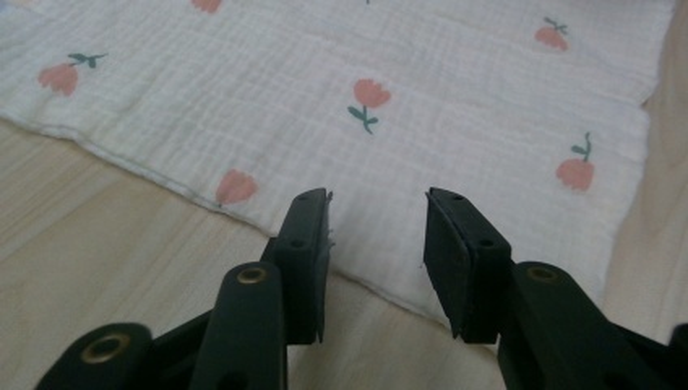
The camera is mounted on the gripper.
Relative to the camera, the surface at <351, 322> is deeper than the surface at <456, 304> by 4 centimeters.
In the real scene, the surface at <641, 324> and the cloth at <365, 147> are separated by 12 centimeters, point to point.
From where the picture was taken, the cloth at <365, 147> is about 15 centimeters away.
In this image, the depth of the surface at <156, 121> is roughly 15 centimeters.
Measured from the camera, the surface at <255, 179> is 14 centimeters away.
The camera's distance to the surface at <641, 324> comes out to 13 centimeters.
